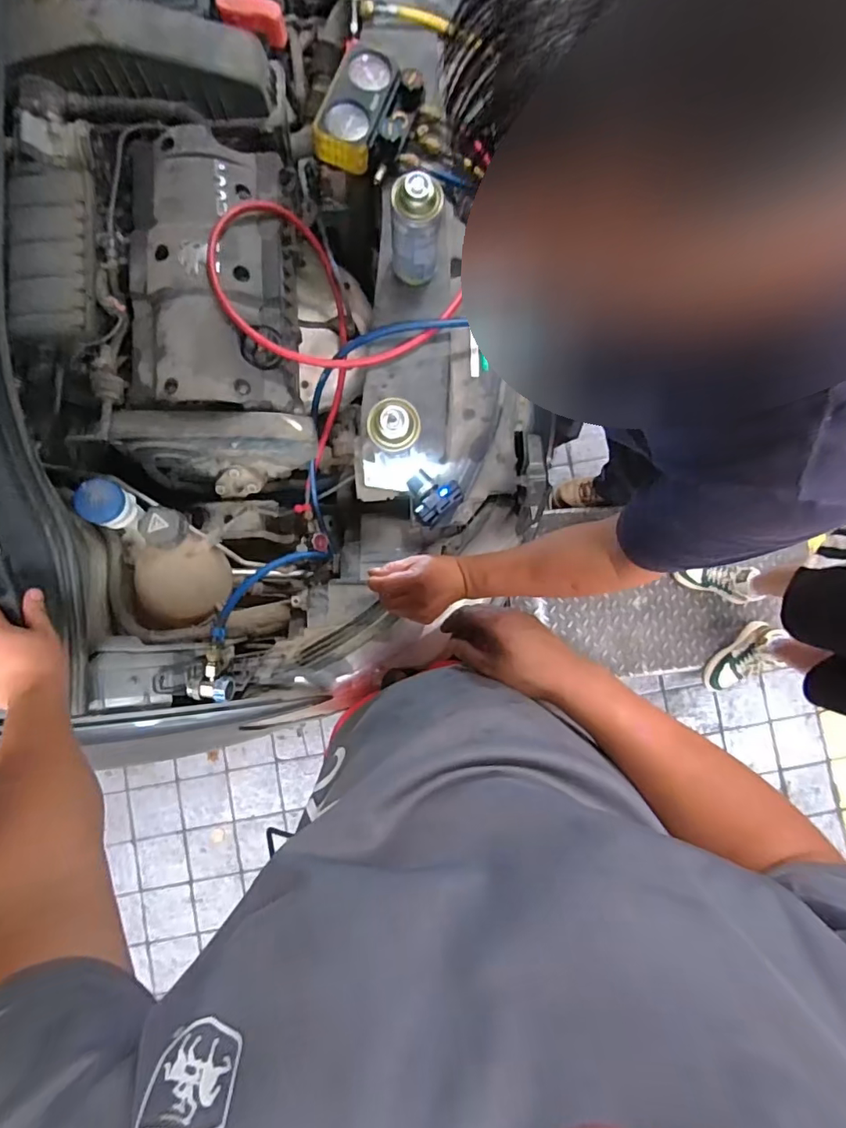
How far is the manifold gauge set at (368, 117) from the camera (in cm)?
71.5
